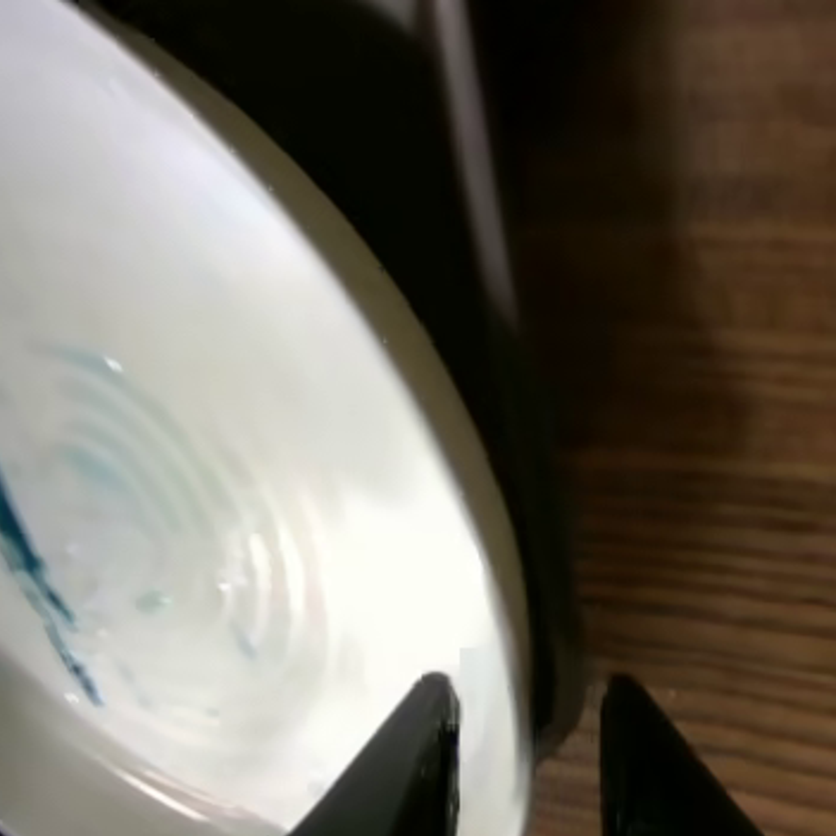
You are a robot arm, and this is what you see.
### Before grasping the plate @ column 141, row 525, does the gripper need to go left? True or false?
true

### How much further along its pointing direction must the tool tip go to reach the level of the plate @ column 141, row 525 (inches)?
1.7 in from the fingertips.

